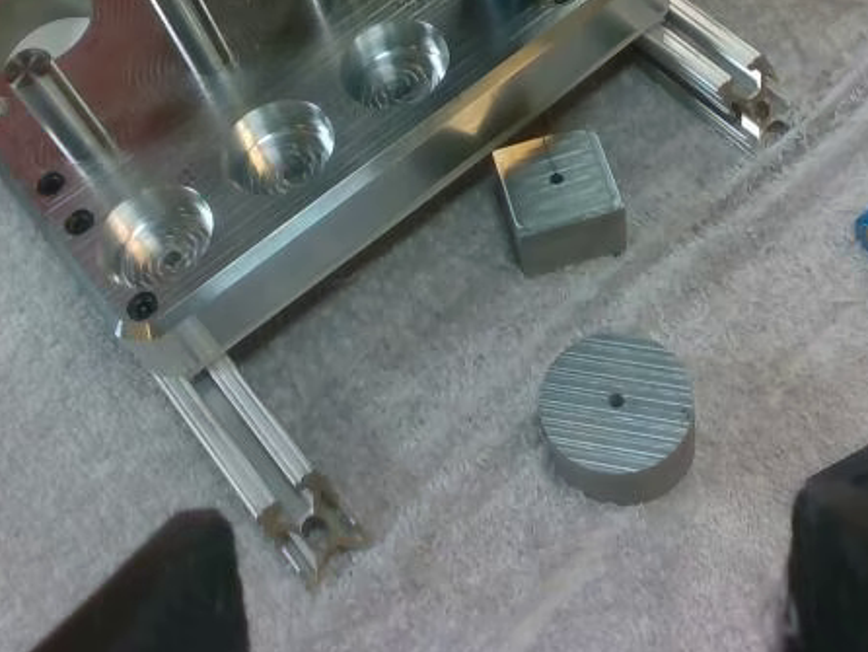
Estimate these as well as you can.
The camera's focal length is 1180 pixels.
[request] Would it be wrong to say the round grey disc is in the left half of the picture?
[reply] Yes
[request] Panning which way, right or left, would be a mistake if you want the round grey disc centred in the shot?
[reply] Left
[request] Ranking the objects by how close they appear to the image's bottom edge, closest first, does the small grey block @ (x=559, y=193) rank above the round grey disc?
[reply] No
